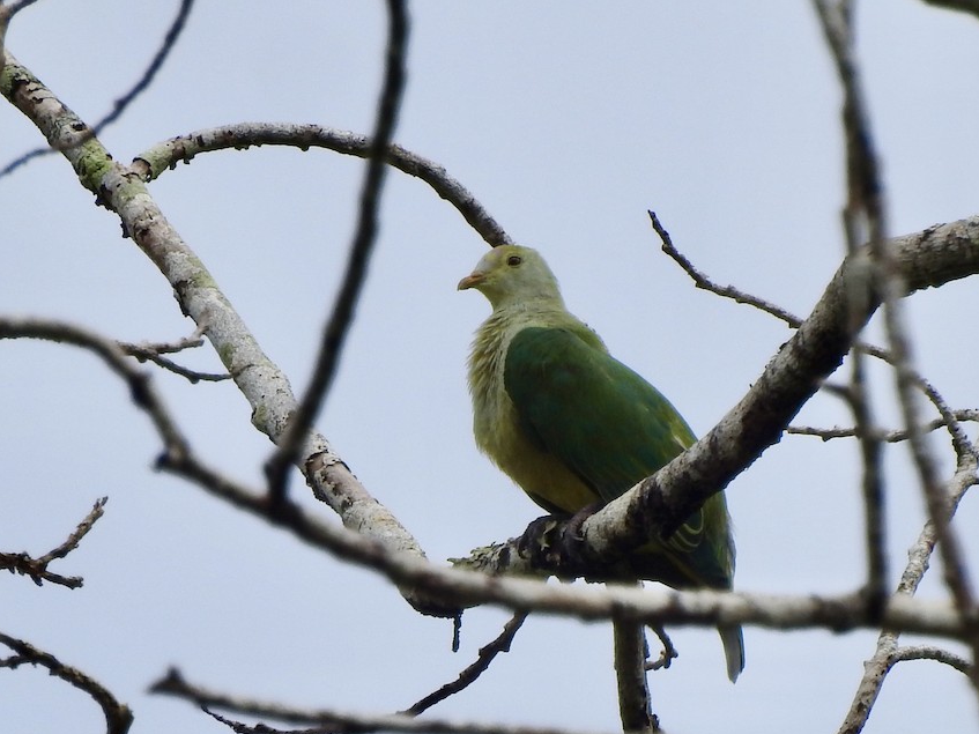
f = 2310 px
What's the distance to the bird from the camera position, in inches? Round it. Reply in plain English.
I'd estimate 40 inches.

does the camera sit more than 47 inches from point 709,460
Answer yes or no.
No.

Can you tell me whether point 869,228 or point 108,179 is closer to the camera? Reply in plain English.
Point 869,228 is closer.

From the viewpoint of this shot, is point 631,653 under 61 inches away? Answer yes or no.
Yes.

